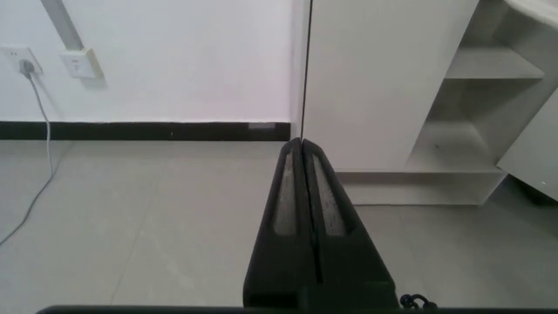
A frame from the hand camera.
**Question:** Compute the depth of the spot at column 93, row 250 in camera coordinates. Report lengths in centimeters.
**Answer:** 55 centimeters

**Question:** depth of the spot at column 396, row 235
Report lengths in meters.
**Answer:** 0.58 meters

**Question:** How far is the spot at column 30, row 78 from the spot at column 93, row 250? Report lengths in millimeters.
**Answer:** 419 millimeters

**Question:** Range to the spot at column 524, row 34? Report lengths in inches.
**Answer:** 19 inches

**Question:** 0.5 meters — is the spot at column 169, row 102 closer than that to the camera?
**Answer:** no

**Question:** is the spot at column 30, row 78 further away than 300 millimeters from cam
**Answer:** yes

